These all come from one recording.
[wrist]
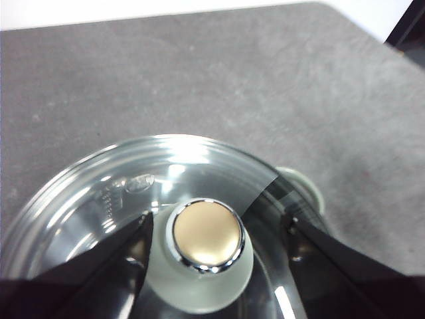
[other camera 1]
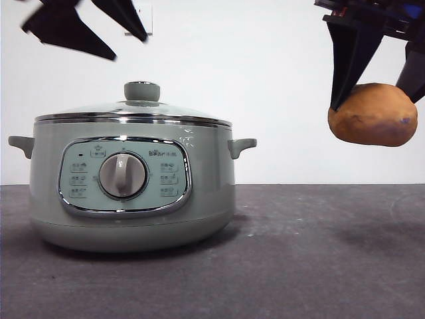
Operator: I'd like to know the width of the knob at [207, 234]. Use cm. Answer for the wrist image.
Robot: Best guess: 4.0 centimeters.
